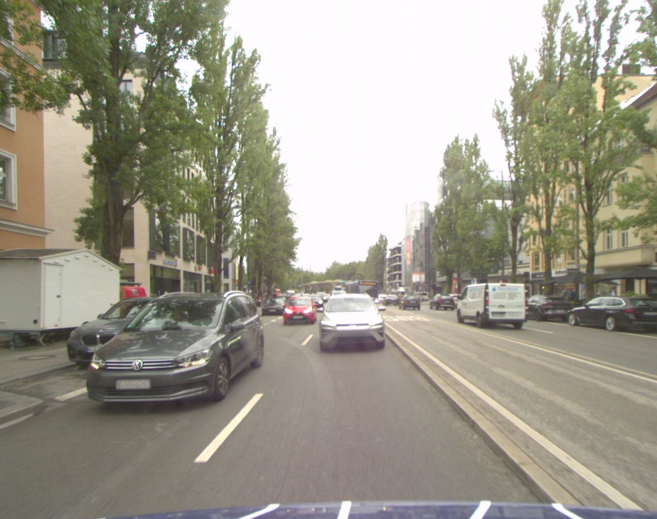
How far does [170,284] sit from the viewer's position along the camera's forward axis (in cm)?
3656

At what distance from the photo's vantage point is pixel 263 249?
47733mm

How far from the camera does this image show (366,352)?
36.3ft

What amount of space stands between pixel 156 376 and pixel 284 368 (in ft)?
14.0

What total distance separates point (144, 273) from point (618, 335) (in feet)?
100.0

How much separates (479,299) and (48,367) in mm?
15332

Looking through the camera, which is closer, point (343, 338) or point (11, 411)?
point (11, 411)

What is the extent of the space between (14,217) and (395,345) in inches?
765

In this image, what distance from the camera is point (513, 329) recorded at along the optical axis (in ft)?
59.0

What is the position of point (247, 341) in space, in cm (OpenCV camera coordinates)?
(-144, 150, 734)

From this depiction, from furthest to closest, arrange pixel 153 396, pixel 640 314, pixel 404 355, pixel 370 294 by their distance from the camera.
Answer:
pixel 370 294 > pixel 640 314 > pixel 404 355 > pixel 153 396

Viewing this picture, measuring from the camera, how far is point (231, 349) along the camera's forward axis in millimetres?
6637

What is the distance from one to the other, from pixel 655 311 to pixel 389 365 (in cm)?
1269

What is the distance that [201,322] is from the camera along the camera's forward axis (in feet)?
28.2

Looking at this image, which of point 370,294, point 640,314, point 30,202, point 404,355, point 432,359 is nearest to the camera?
point 432,359

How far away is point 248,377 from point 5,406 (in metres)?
3.82

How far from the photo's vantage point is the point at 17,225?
66.8ft

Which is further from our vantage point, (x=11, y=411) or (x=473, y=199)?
(x=473, y=199)

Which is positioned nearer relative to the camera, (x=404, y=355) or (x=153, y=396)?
(x=153, y=396)

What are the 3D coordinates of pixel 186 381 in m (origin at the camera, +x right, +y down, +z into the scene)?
(-1.84, 1.60, 5.34)

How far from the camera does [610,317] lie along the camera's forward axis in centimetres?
1620

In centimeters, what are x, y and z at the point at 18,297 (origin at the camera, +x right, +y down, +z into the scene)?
(-900, 116, 1240)

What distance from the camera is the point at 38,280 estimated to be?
12430mm
